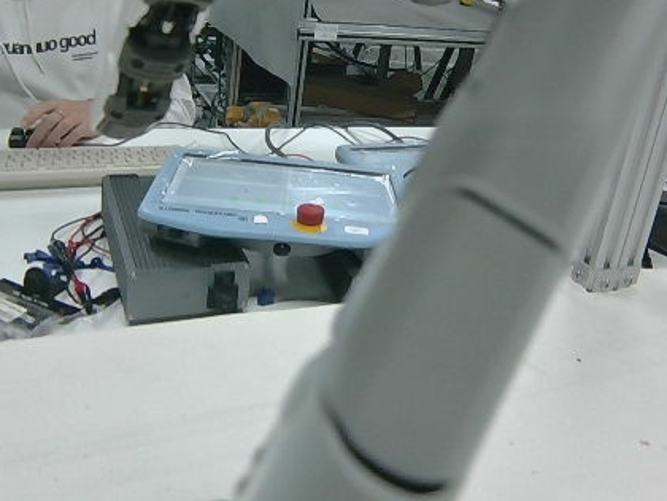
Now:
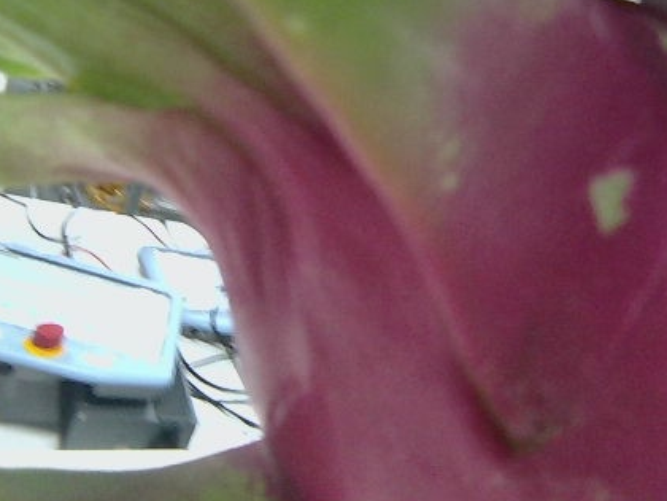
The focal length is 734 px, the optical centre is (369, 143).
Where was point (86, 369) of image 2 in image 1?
[348, 238]
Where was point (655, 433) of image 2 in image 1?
out of view
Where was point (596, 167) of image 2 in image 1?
out of view
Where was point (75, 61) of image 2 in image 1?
out of view
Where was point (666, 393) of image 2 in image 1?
out of view
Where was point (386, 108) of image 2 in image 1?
out of view
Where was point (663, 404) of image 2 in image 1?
out of view
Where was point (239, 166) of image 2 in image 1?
out of view
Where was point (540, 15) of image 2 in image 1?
out of view
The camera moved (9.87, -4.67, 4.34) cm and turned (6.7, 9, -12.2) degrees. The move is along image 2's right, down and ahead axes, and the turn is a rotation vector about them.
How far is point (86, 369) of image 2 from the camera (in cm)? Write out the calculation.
In image 1: (348, 238)
Lens distortion: small
With the camera's turn undone = (348, 238) rotated by (-6.7, -9, 12.2) degrees = (200, 310)
Shift in x = 200 − 86 = 114 px
Pixels from centre = 200 − 369 = -169 px
Depth = (focal length × move right − pixels from centre × move ahead) ÷ shift = (734 × 9.87 − (-169) × 4.34) ÷ 114 = (7244.58 − (-733.46)) ÷ 114 = 7978.04 ÷ 114 = 70.0 cm
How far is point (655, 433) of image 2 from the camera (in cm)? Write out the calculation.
In image 1: out of view, so can't triangulate
Depth ≈ 7.7 cm
